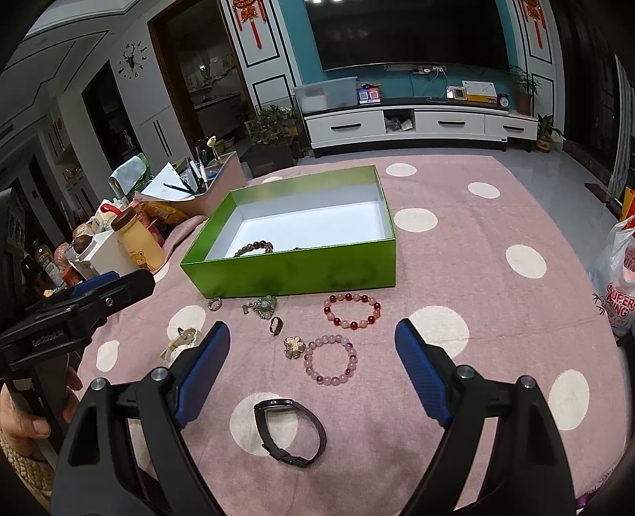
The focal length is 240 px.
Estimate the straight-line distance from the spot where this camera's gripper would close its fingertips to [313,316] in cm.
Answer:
15.8

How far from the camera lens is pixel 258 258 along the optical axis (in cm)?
27.2

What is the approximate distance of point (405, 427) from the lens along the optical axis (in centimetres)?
16.6

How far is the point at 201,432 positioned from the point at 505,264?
16.83 inches

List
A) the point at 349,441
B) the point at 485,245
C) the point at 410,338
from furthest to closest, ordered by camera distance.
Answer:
the point at 485,245
the point at 349,441
the point at 410,338

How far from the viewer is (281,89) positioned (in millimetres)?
1760

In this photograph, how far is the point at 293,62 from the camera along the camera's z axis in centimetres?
157.3

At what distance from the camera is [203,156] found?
22.30 inches

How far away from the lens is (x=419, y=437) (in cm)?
15.5

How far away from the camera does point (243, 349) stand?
267mm

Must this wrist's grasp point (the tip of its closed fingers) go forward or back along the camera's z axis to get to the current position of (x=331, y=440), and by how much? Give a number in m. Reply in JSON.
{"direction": "forward", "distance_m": 0.044}

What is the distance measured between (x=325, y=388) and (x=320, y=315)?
9.0 centimetres

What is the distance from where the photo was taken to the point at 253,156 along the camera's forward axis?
1771 millimetres

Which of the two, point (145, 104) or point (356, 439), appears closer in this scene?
point (356, 439)

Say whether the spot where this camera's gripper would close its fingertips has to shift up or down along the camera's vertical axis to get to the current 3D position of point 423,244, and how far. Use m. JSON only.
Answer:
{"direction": "up", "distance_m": 0.056}

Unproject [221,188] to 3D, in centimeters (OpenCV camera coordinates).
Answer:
(-22.9, -17.2, 55.7)

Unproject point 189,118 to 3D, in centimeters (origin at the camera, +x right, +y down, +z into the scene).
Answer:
(-139.1, -156.0, 214.5)

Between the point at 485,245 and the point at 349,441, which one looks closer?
the point at 349,441

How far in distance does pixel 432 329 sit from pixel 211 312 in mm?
287

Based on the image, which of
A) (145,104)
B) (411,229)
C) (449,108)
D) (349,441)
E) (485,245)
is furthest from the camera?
(145,104)

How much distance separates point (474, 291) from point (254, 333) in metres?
0.27

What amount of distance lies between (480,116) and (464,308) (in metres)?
1.94

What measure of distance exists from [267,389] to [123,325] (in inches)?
12.91

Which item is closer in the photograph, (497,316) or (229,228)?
(497,316)

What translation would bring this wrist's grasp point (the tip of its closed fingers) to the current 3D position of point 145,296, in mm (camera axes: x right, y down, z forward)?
(-111, -12, 1)

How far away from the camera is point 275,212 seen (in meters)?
0.47

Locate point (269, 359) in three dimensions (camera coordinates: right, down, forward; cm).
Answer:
(-5.0, 11.2, 25.2)
